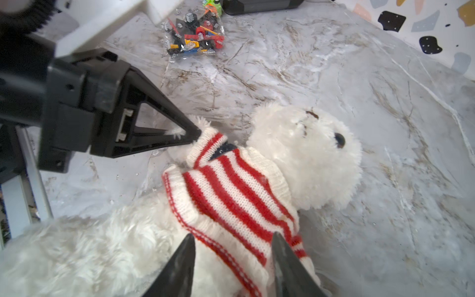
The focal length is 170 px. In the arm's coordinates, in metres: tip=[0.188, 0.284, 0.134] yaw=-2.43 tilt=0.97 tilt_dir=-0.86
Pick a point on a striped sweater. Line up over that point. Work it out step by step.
Striped sweater: pixel (230, 198)
Going straight down, the gripper lands at: (231, 242)
Gap right in the image ≈ -0.001 m
Gap up in the image ≈ 0.029 m
Image right, in the arm's axes = (cos(yaw), sin(yaw)) = (cos(-2.43), sin(-2.43)) = (-0.757, -0.653)
Image up, in the arm's axes = (-sin(yaw), cos(yaw)) = (0.653, -0.757)
Move = gap right × image right + gap up × image up = -0.001 × (-0.757, -0.653) + 0.029 × (0.653, -0.757) = (0.020, -0.021) m
New position = tip + move = (0.188, 0.284) + (0.020, -0.021) = (0.208, 0.263) m
Length of the move = √(0.020² + (-0.021)²) = 0.029 m
Lined up before moving (within 0.02 m)? 0.029 ≥ 0.02, so no
